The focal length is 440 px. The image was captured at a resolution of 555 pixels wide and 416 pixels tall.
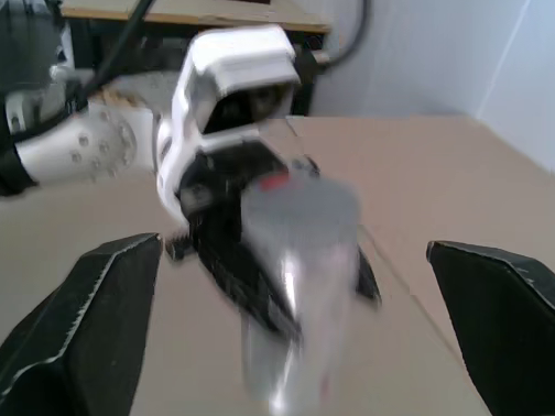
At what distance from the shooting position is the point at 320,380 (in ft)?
0.598

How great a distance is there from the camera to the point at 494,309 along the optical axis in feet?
0.261

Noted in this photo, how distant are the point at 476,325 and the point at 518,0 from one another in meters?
0.846

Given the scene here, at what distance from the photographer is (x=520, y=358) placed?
73 millimetres

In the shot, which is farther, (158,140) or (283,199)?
(158,140)

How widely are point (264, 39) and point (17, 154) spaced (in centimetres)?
16.7

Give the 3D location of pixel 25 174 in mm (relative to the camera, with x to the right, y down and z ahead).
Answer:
(-151, -20, 254)

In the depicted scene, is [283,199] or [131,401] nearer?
[131,401]

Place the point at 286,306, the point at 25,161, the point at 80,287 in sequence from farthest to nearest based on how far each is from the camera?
the point at 25,161 > the point at 286,306 > the point at 80,287

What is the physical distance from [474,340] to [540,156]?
0.766m

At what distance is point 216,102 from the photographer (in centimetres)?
17.3

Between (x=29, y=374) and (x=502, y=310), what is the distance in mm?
75

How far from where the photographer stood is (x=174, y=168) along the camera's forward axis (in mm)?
213

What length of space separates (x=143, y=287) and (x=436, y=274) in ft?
0.215

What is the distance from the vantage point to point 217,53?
163mm

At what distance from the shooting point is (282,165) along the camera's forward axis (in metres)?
0.207

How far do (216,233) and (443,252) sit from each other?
0.374ft

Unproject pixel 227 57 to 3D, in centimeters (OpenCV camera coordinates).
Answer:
(-1.9, -5.7, 16.3)

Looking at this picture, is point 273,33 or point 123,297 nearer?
point 123,297

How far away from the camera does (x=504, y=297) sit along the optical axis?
7.7 cm

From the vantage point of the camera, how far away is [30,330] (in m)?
0.060

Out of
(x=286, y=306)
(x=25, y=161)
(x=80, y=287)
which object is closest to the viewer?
(x=80, y=287)

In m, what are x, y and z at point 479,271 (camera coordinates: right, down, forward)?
(0.039, 0.012, 0.084)
